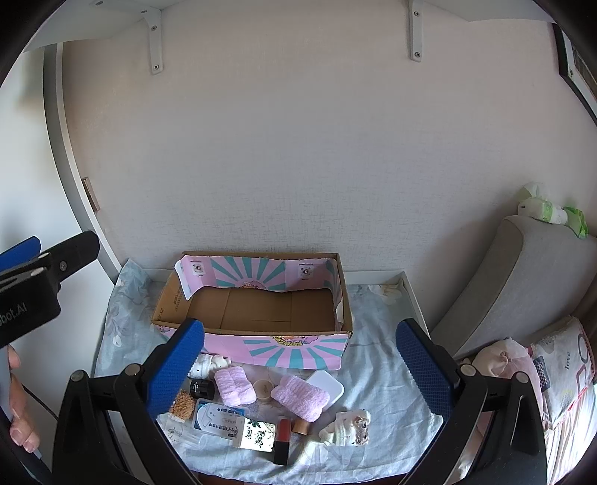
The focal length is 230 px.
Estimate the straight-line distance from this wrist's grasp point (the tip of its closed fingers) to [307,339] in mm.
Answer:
172

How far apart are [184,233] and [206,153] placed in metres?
0.160

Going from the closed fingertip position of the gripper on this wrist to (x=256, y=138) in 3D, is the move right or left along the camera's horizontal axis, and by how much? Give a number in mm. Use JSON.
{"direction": "left", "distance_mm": 61}

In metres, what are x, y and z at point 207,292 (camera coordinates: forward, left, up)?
(0.432, 0.185, -0.080)

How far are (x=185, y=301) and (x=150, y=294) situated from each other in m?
0.141

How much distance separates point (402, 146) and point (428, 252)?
0.700 ft

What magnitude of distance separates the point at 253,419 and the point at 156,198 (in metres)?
0.392

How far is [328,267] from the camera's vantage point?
417mm

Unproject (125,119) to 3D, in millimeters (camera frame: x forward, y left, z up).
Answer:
(240, 279, 215)

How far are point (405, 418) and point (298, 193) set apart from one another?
0.399 meters

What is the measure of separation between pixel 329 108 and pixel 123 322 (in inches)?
21.90

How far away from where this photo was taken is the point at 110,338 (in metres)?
0.331

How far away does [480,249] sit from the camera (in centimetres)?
38.7

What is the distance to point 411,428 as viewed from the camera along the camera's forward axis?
0.795ft

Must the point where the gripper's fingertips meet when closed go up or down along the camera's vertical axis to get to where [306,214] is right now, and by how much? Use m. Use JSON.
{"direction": "up", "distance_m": 0.100}

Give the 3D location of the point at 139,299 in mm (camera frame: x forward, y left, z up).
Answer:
(425, 366, -106)

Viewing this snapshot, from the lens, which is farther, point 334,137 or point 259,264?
point 259,264

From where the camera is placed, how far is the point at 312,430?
25.5 centimetres

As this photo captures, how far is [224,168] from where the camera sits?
0.320m

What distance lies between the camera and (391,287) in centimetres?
46.3

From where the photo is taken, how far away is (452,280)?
0.440 metres

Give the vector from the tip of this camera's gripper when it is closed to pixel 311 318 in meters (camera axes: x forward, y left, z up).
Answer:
(0.268, -0.022, -0.080)

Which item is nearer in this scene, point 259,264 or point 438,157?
point 438,157

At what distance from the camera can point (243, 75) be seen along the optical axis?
0.755 feet

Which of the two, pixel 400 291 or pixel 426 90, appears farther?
pixel 400 291
